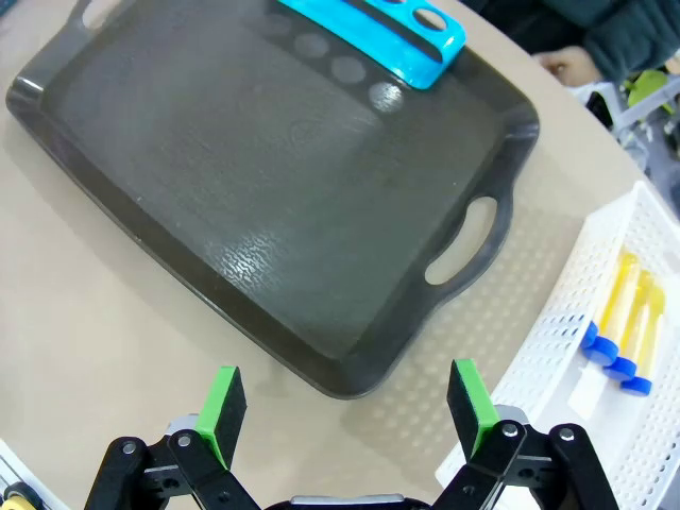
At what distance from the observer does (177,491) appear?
0.084 meters

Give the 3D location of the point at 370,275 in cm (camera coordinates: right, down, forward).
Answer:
(2.1, 1.0, 26.8)

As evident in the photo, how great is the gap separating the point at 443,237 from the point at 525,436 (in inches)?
8.01

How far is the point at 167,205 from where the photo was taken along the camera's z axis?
25.2 cm

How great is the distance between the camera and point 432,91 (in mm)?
299

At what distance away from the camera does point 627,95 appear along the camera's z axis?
125.7 cm

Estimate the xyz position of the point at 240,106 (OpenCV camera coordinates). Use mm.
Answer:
(-76, -117, 270)

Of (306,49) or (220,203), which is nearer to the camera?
(220,203)

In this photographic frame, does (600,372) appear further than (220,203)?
Yes

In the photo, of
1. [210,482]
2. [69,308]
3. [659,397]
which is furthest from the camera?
[659,397]

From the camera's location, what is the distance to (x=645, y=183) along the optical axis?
0.337 m

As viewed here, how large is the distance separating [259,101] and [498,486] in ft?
0.927

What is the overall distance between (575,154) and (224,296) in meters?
0.341

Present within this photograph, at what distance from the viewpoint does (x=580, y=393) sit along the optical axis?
282mm

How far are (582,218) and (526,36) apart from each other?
1.025 ft

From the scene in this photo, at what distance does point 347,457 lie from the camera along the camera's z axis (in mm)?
250

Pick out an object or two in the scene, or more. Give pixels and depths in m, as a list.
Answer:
- rack (372, 36): 0.270 m
- white lattice basket (542, 384): 0.219 m
- tray (214, 181): 0.260 m

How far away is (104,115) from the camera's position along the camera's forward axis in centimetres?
25.3
